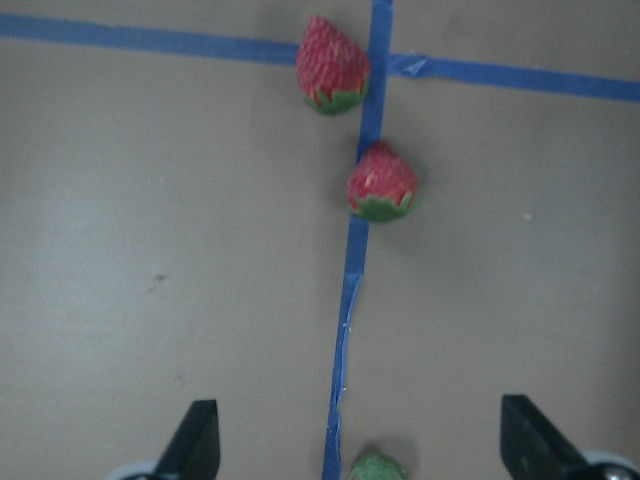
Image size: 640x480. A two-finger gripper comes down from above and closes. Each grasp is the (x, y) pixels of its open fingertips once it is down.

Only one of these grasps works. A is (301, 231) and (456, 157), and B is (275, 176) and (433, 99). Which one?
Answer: A

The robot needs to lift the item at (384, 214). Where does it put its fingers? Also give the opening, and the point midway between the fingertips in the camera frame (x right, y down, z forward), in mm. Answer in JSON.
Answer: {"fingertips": [[361, 242], [397, 122]], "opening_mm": 58, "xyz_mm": [27, -27, 216]}

